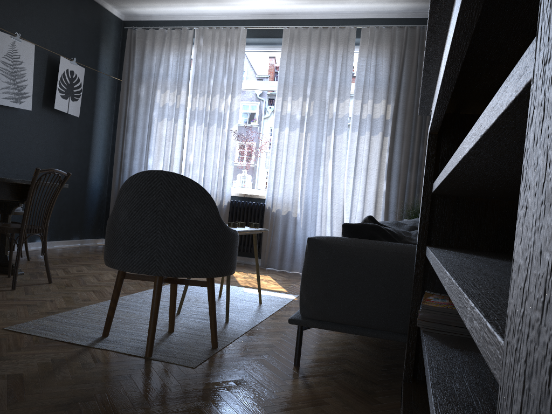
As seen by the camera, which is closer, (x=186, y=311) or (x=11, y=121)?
(x=186, y=311)

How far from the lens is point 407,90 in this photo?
5127 millimetres

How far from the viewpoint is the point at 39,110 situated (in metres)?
5.03

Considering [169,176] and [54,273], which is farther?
[54,273]

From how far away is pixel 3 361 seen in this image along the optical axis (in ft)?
6.09

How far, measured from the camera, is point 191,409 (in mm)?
1600

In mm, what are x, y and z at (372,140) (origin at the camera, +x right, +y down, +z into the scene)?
(1048, -798, 5175)

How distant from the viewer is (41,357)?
6.37 ft

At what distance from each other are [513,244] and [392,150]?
345cm

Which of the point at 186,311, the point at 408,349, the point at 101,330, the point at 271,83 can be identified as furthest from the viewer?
the point at 271,83

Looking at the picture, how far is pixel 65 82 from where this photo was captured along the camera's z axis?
17.1ft

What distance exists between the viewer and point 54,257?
469 centimetres

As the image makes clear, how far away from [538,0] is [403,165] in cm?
429

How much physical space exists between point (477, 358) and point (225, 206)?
4.58 m

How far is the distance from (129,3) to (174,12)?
541 mm

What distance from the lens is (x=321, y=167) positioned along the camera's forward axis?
5334 mm

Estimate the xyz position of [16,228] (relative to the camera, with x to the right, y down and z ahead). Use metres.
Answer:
(-1.72, 0.09, 3.17)

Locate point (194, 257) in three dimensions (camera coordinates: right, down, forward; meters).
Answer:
(-0.36, 0.19, 2.11)

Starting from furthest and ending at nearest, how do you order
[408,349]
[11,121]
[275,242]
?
[275,242], [11,121], [408,349]

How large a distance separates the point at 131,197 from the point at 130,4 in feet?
15.3

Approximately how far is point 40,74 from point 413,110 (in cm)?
393

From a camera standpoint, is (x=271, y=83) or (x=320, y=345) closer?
(x=320, y=345)

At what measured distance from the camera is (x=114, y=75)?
6.20m
